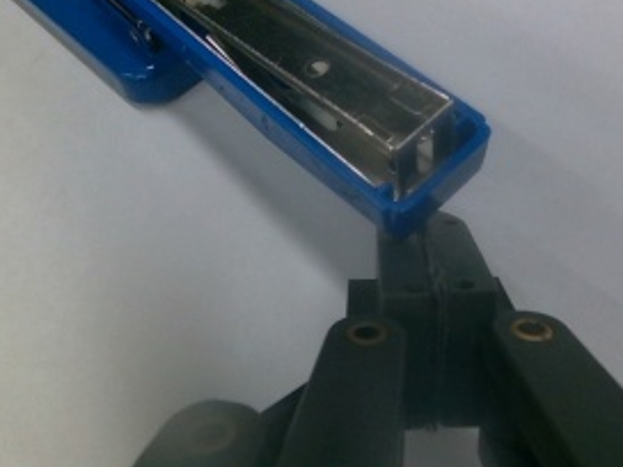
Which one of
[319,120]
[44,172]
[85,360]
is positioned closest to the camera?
[319,120]

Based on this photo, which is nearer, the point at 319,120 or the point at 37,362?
the point at 319,120

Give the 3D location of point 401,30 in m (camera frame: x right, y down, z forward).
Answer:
(0.026, -0.057, 0.136)

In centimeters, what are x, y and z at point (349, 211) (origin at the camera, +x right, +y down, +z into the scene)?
(0.9, -0.5, 11.8)

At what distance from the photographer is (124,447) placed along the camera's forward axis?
0.11 meters

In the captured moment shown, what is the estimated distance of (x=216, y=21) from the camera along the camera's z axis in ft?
0.34

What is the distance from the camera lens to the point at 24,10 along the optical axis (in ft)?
0.53

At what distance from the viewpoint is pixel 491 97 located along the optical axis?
4.87 inches

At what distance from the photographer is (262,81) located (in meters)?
0.10

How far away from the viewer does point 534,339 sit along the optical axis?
0.06m

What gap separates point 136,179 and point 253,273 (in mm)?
41

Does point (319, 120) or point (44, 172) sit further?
point (44, 172)

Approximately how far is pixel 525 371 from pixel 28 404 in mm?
103

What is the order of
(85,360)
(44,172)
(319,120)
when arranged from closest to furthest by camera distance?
(319,120), (85,360), (44,172)

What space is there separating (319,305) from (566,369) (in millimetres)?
60

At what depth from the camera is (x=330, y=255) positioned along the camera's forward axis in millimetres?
114

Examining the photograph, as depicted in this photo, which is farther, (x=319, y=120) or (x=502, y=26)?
(x=502, y=26)

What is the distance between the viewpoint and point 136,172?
0.13m

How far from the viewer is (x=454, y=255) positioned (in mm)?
79

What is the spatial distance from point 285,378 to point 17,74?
0.12 metres

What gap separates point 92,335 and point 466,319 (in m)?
0.08

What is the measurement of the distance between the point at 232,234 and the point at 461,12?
0.292 feet

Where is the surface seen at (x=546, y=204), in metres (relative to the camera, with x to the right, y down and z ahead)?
(0.055, -0.007, 0.110)
